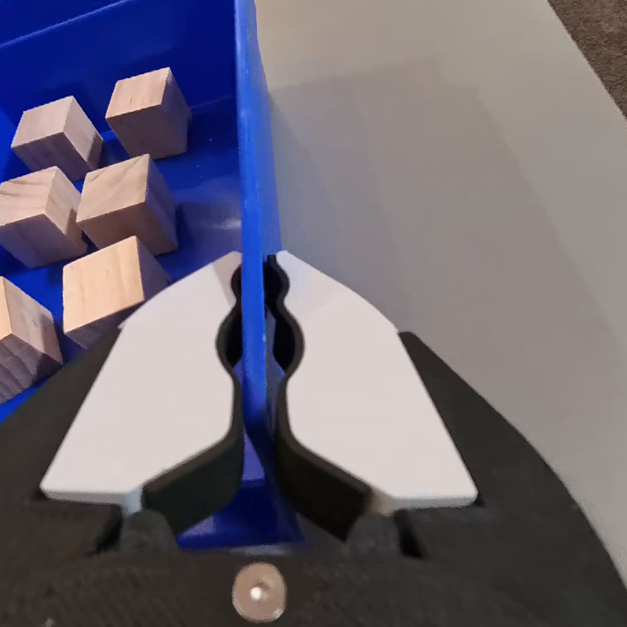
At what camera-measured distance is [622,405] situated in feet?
0.573

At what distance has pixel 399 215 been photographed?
0.232 m

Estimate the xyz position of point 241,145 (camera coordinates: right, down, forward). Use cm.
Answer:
(-2.2, -5.2, 13.2)

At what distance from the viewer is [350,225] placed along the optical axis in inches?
9.24

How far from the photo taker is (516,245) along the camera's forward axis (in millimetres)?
212

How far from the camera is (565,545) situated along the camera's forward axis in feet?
0.218

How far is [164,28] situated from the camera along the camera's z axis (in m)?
0.260

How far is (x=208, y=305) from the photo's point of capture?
0.102 m

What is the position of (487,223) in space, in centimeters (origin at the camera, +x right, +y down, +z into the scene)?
(8.0, -4.4, 22.0)

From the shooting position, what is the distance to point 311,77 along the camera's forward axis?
0.302 meters

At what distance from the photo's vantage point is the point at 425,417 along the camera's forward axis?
0.267 feet

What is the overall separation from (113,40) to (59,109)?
0.056 meters

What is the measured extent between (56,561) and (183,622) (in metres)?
0.020

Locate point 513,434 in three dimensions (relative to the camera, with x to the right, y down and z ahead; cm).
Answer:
(3.2, 1.9, 8.0)

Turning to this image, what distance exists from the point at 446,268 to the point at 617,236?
0.070 meters
